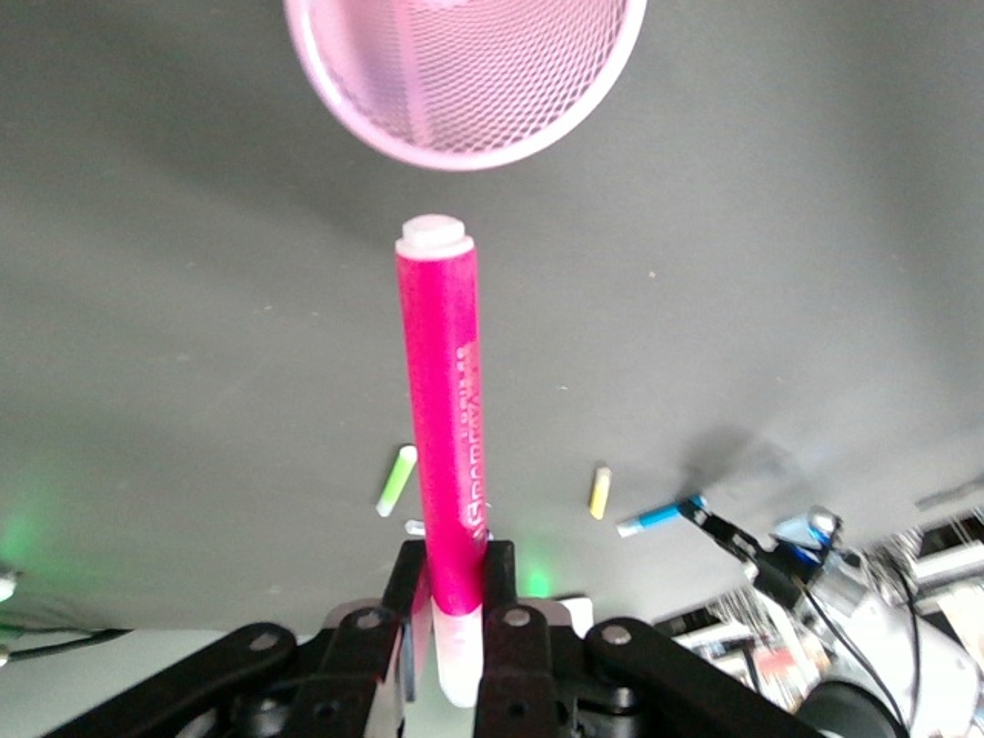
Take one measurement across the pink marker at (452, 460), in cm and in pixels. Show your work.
Physical size ≈ 1.4 cm
Edges: (418, 462), (483, 459)
Size in pixels = sqrt((483 - 418)^2 + (462 - 459)^2) = 65 px
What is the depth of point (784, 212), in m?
0.371
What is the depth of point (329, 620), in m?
0.124
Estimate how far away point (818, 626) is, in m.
0.660
